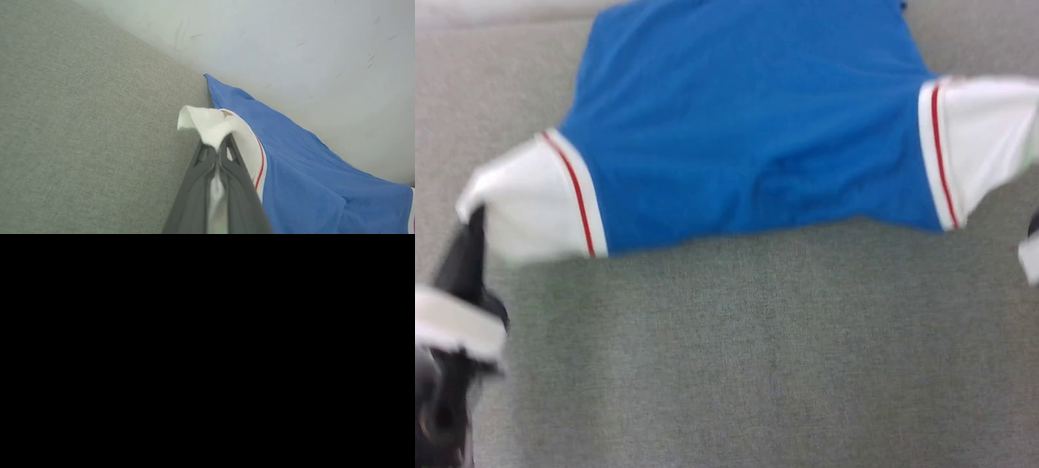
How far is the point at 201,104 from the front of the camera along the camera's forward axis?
12.11 inches

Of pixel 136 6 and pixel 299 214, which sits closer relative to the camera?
pixel 299 214

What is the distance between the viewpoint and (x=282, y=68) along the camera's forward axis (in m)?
0.471

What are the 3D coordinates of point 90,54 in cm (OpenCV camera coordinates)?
(-14.5, -7.7, 25.1)

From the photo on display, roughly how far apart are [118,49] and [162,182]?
196 millimetres

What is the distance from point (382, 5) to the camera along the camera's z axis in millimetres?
332

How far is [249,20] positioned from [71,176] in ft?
1.273

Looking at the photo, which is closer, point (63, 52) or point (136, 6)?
point (63, 52)

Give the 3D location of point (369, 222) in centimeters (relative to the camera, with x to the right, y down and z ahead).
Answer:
(22.2, 14.5, 25.0)

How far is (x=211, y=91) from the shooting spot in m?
0.332

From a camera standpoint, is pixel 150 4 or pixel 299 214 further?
pixel 150 4

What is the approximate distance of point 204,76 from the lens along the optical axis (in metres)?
0.371

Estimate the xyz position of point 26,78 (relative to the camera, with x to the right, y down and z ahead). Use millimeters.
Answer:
(-172, -37, 194)

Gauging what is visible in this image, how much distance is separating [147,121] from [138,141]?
0.098 feet

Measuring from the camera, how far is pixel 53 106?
0.191 meters

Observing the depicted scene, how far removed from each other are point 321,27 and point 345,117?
1.071 ft

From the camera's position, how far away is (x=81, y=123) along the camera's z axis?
0.195 m

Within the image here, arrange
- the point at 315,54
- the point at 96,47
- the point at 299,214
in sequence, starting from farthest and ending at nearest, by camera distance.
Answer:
the point at 315,54
the point at 96,47
the point at 299,214

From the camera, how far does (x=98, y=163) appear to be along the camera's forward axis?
0.603 feet

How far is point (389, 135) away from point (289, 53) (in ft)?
1.667

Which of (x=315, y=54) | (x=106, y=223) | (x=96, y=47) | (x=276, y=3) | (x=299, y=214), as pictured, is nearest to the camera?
(x=106, y=223)

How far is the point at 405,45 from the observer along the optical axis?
1.246ft

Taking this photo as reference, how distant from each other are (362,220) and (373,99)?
1.348ft
